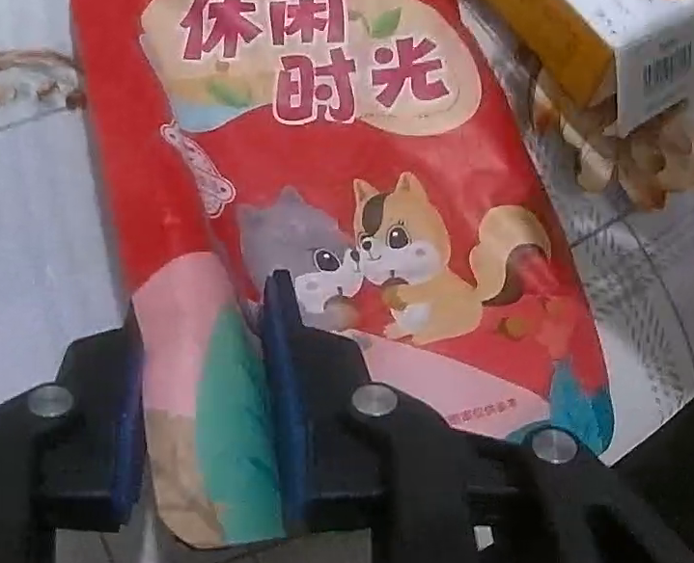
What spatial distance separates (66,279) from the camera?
0.136m

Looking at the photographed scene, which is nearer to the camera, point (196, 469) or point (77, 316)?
point (196, 469)

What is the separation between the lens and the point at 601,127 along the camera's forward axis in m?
0.183

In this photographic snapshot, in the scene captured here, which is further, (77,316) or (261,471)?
(77,316)

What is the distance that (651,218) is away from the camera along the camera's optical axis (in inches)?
6.80

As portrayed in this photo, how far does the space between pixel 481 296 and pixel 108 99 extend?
0.339ft

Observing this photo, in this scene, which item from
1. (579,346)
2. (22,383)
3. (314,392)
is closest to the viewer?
(314,392)

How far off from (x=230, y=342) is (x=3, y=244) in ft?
0.257

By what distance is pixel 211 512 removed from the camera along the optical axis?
90mm

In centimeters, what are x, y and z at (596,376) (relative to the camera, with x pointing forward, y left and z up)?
(14.5, -6.6, -2.7)

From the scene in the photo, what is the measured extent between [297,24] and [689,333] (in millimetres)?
155

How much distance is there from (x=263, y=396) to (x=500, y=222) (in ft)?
0.279

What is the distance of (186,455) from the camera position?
0.092 meters

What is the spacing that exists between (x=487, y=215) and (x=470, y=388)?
0.154 ft

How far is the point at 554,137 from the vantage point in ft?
0.585

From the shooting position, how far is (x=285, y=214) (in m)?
0.144

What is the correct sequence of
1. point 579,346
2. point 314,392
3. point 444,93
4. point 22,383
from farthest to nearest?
point 444,93 → point 579,346 → point 22,383 → point 314,392

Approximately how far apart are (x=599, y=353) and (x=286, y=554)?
0.092 m

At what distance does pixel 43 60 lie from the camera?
158 mm

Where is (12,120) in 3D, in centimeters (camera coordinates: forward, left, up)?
(14.8, 9.7, 4.5)

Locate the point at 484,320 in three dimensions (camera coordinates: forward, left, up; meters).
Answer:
(0.144, -0.034, -0.010)

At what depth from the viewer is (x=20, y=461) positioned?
66mm

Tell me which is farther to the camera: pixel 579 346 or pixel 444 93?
pixel 444 93
